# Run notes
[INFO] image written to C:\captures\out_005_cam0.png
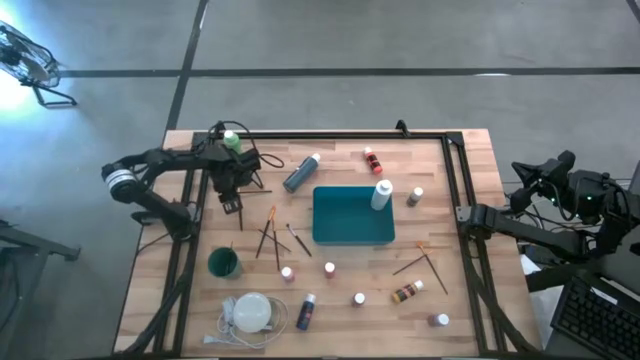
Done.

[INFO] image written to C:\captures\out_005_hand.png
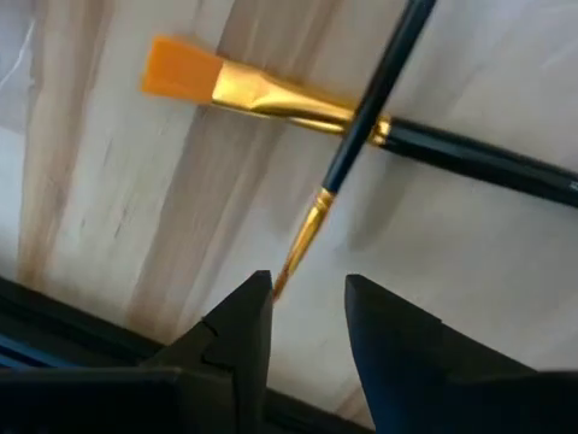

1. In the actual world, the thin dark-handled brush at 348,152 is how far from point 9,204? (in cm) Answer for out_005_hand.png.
The estimated distance from point 9,204 to the thin dark-handled brush at 348,152 is 11.2 centimetres.
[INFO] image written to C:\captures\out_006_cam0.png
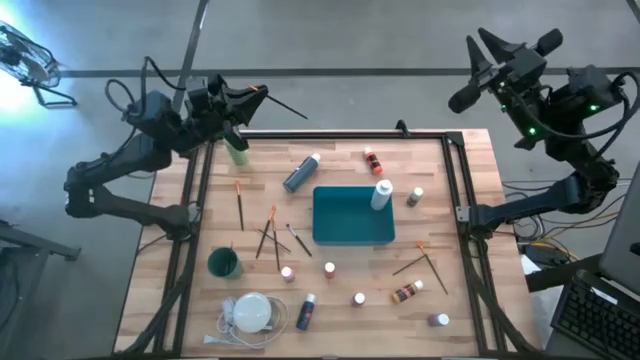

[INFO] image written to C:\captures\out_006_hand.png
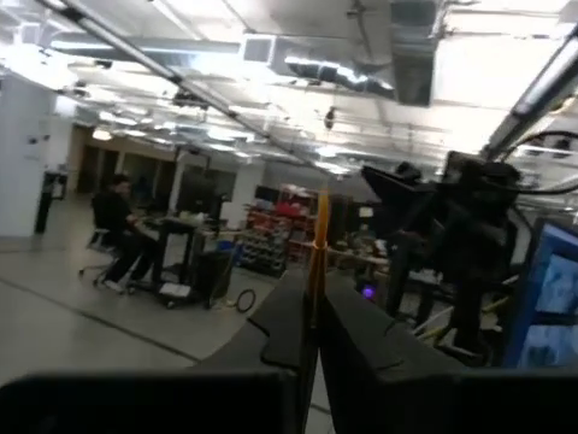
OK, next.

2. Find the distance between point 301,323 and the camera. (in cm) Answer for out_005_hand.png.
The camera is separated from point 301,323 by 13.4 centimetres.
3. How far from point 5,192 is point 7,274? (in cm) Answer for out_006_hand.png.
From point 7,274 to point 5,192 it is 112.9 centimetres.
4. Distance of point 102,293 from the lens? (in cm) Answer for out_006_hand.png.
From the lens, point 102,293 is about 460.9 centimetres away.
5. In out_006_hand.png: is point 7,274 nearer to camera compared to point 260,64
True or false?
false
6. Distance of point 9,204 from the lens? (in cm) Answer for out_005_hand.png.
In camera coordinates, point 9,204 has a depth of 12.5 centimetres.
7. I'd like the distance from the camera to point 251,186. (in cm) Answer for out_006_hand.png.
The distance between the lens and point 251,186 is 568.9 centimetres.
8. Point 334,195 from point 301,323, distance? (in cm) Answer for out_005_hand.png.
The segment joining point 334,195 and point 301,323 has a length of 5.1 centimetres.
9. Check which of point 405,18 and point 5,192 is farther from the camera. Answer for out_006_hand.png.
Out of point 405,18 and point 5,192, the one further from the camera is point 5,192.
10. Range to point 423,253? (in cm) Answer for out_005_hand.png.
The distance between the lens and point 423,253 is 11.5 centimetres.
